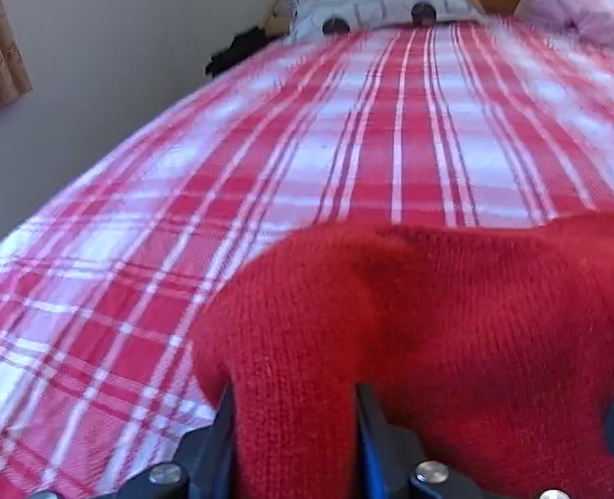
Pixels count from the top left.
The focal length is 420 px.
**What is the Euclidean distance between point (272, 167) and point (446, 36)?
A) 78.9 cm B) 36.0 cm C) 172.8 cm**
A

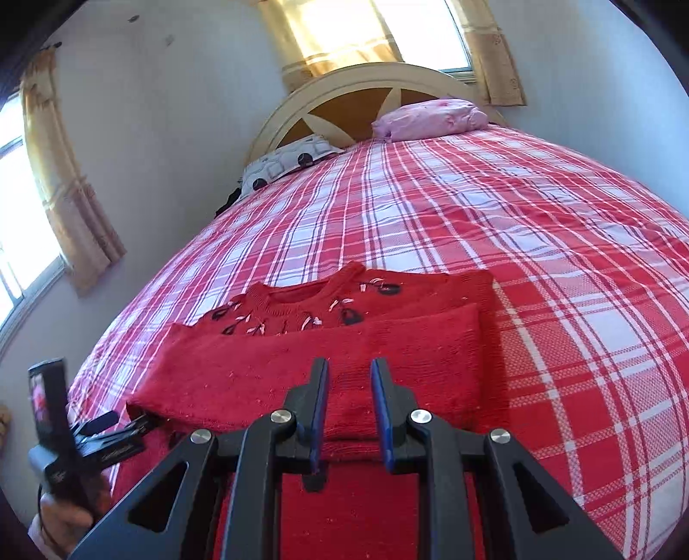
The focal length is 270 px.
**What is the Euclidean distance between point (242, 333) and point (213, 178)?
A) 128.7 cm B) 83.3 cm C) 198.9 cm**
C

